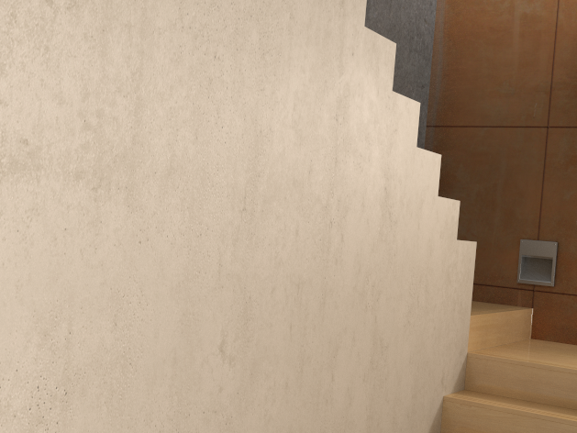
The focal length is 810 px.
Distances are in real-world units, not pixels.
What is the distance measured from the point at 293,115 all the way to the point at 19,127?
3.29 ft

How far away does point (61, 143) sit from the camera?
1829 millimetres

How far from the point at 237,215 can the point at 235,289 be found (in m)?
0.22

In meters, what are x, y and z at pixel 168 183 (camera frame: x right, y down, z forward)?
(-0.31, -0.08, 2.11)

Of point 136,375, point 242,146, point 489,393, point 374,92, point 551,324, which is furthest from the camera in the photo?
point 551,324

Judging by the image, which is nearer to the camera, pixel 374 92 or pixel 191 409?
pixel 191 409

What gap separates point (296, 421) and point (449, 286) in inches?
49.7

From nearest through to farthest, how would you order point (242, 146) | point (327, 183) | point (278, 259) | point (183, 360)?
1. point (183, 360)
2. point (242, 146)
3. point (278, 259)
4. point (327, 183)

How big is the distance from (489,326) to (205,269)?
2286 millimetres

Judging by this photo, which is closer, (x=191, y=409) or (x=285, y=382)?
(x=191, y=409)

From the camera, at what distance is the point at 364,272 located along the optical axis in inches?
118

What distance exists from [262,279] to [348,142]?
644 millimetres

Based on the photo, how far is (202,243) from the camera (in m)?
2.23

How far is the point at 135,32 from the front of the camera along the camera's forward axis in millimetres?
1988

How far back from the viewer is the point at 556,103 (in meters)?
4.72

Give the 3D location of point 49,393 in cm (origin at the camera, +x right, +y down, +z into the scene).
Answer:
(-53, 39, 184)

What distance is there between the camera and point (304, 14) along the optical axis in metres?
2.57

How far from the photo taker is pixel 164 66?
208 centimetres

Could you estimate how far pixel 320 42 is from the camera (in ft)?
8.71

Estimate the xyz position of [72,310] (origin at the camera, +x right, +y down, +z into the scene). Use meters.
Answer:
(-0.49, 0.21, 1.88)

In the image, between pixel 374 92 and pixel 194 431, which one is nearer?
pixel 194 431

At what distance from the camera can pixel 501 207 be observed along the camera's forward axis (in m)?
4.87

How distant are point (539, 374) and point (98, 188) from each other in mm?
2509
